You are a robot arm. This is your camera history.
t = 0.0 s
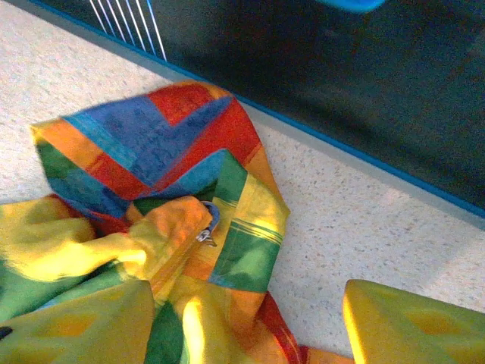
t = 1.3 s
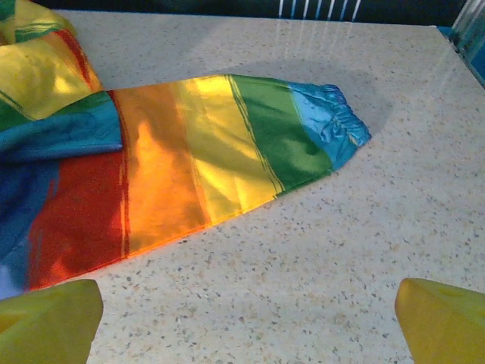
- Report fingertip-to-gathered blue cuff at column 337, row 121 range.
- 21.7 cm
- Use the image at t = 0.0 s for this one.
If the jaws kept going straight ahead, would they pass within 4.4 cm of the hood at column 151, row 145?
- no
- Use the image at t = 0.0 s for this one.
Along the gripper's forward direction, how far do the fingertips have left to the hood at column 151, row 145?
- 22.0 cm
